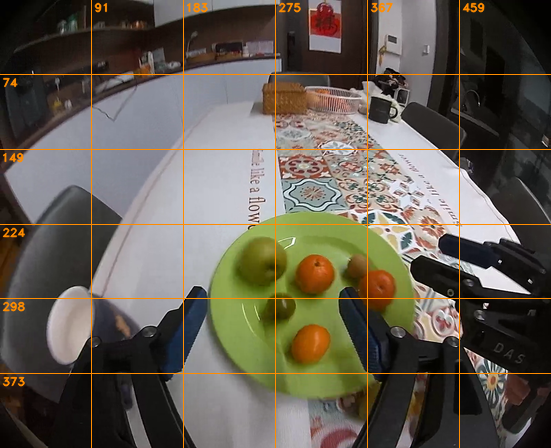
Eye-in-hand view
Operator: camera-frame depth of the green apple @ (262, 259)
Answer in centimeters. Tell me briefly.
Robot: Roughly 19.9 cm.
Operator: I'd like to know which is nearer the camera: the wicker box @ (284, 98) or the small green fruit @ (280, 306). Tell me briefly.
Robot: It looks like the small green fruit is nearer.
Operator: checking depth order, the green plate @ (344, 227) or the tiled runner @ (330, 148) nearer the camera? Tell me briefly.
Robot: The green plate is in front.
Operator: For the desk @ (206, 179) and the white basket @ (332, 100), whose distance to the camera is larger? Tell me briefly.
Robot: the white basket
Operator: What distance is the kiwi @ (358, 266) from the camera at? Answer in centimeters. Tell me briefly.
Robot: It's 21.5 cm away.
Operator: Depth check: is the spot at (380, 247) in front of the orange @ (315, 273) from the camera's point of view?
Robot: no
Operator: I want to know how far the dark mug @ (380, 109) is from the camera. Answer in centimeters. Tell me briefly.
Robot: Approximately 62.8 cm.
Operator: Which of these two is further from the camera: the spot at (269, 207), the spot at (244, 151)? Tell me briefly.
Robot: The spot at (244, 151) is more distant.
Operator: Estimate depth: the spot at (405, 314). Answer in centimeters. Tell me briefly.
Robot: Approximately 17.9 cm.
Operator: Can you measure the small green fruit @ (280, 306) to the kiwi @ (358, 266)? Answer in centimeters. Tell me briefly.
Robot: The distance is about 9.7 cm.
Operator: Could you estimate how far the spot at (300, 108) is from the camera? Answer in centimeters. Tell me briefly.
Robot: 66.7 cm.
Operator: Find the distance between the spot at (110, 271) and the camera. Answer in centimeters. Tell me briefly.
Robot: Depth: 24.7 cm.
